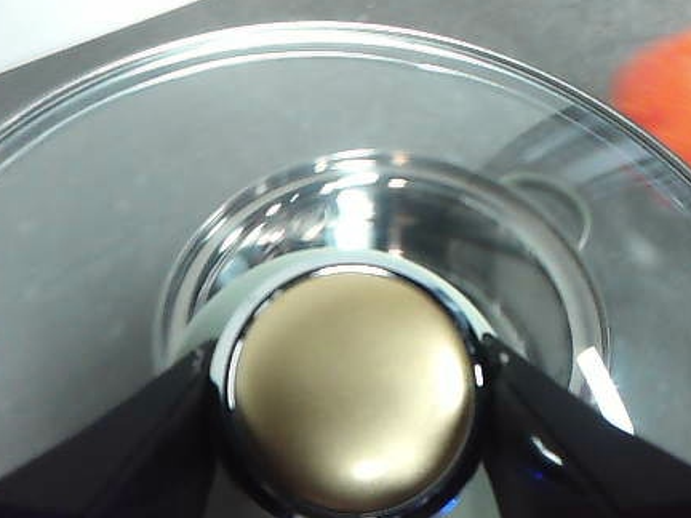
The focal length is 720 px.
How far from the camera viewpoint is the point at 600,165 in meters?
0.195

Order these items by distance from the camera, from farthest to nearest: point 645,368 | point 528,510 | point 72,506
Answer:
point 645,368 > point 528,510 > point 72,506

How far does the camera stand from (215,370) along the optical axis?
117 mm

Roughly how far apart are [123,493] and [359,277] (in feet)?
0.157

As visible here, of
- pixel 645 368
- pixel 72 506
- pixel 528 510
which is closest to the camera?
pixel 72 506

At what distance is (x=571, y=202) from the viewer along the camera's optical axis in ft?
0.641

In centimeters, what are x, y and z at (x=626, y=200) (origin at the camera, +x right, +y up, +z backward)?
(7.5, 1.6, -19.3)

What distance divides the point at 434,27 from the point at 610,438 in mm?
722

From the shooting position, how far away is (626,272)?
191 millimetres

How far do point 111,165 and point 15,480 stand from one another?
0.381ft

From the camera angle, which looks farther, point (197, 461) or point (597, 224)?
point (597, 224)

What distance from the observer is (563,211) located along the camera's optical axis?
195 mm

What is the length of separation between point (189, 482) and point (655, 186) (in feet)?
0.470

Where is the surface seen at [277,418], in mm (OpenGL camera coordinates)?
(-10, -23, -107)

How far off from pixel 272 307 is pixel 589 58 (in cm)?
69.6

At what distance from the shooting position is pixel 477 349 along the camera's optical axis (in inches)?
4.77

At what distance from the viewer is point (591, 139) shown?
0.196 m

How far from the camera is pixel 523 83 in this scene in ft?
0.651

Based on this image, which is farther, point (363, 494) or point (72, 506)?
point (363, 494)

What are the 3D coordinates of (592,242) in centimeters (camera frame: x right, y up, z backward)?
(6.6, 0.5, -19.4)

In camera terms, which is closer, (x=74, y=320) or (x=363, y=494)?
(x=363, y=494)

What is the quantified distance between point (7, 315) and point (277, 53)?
98 millimetres

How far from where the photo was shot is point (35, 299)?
18.8 cm
